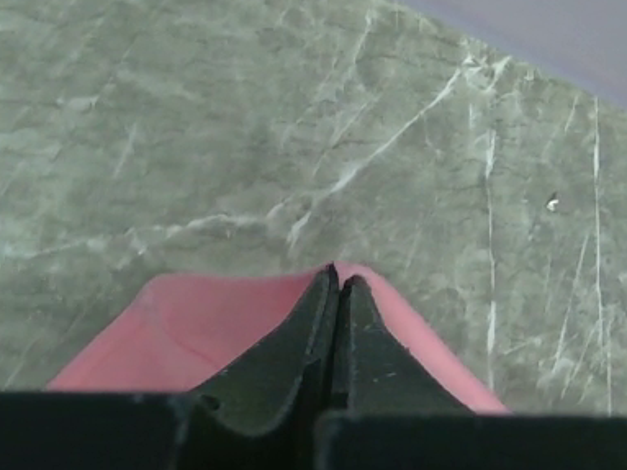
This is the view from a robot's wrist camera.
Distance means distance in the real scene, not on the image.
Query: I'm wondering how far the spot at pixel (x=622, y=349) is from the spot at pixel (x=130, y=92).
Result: around 37cm
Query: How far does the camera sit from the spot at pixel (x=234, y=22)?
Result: around 34cm
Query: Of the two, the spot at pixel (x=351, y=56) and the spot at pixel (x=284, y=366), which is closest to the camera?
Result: the spot at pixel (x=284, y=366)
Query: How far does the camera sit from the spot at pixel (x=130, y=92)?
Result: around 32cm
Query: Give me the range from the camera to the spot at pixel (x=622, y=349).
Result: around 44cm
